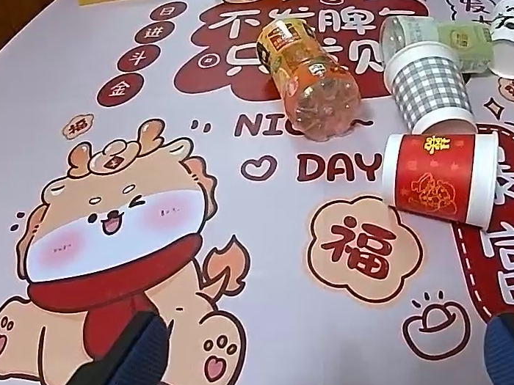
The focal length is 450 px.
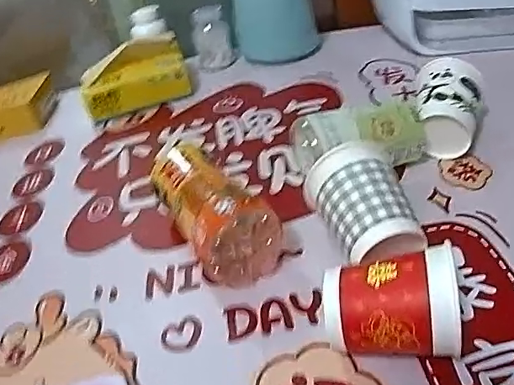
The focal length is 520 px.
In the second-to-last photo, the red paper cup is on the right.
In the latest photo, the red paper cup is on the right.
